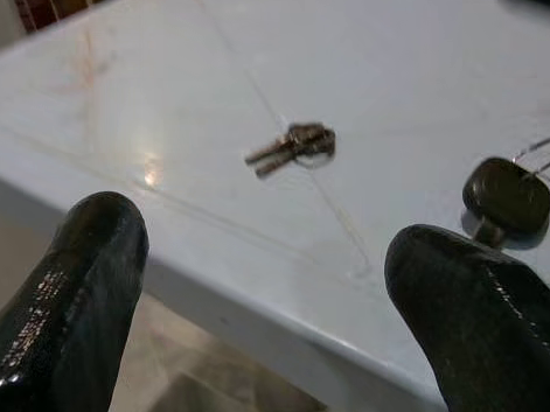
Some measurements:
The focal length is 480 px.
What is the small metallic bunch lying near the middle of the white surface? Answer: A bunch of keys
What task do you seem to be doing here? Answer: You seem to be getting ready to pick up keys from a white surface.
What's the z-distance of the spot at <300, 77> from the camera? Answer: 32.1 centimetres.
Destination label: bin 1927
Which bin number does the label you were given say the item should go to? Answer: Bin 1927
distance from camera to the spot at <506, 201>? Answer: 19.9 centimetres.
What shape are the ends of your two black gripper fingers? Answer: Rounded
distance from camera to the spot at <137, 238>? Answer: 9.7 centimetres.
Check if the spot at <71, 83> is closer to camera than the spot at <368, 244>. Reply YES or NO. Answer: NO.
